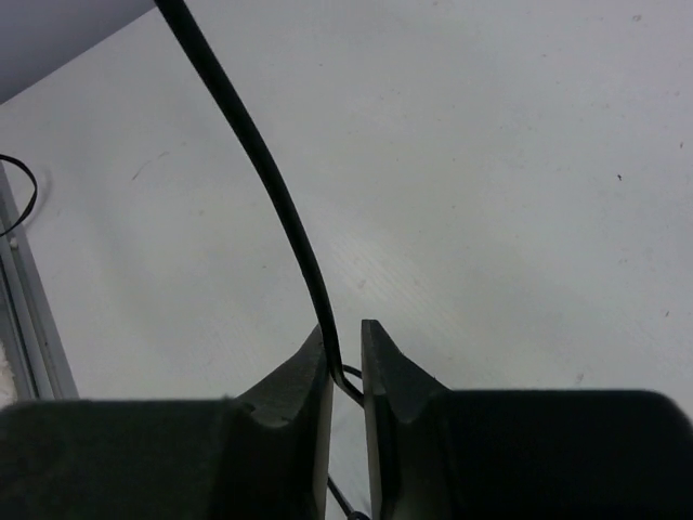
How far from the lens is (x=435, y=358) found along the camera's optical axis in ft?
0.861

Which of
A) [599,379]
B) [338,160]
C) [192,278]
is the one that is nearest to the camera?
[599,379]

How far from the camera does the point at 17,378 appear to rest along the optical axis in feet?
1.041

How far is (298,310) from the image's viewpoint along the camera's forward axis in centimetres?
29.8

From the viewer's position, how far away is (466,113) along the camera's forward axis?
0.349m

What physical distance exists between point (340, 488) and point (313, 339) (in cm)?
15.8

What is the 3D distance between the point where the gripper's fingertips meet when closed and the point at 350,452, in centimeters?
13.2

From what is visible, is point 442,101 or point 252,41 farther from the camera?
point 252,41

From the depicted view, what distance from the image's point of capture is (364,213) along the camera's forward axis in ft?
1.063

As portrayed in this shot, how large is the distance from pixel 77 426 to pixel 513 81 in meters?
0.393

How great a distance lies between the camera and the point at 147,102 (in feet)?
1.481

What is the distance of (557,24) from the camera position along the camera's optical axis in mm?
374

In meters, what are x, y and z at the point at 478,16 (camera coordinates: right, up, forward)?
(0.120, 0.234, 0.401)

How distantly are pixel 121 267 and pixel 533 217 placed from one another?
324 millimetres

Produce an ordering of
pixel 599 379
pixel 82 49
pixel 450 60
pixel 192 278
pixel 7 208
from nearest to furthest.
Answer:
pixel 599 379 → pixel 192 278 → pixel 450 60 → pixel 7 208 → pixel 82 49

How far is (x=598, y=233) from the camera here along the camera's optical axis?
0.909 ft

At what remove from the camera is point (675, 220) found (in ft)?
0.886

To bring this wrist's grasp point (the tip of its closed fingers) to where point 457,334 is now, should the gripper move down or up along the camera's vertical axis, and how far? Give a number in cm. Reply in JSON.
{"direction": "down", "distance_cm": 2.1}

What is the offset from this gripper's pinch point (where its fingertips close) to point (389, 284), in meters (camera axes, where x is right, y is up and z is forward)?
(0.028, 0.009, 0.144)

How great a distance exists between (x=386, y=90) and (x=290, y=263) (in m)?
0.185

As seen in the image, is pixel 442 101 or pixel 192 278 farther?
pixel 442 101

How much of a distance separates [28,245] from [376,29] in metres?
0.392

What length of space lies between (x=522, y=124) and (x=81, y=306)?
1.248ft

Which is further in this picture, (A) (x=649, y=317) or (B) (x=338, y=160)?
(B) (x=338, y=160)

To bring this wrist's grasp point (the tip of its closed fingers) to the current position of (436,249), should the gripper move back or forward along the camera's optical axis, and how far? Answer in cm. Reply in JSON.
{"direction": "forward", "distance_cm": 14.8}

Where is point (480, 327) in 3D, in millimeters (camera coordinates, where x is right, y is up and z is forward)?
(80, -40, 265)

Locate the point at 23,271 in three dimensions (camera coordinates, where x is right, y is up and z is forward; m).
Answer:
(-0.292, -0.007, 0.374)
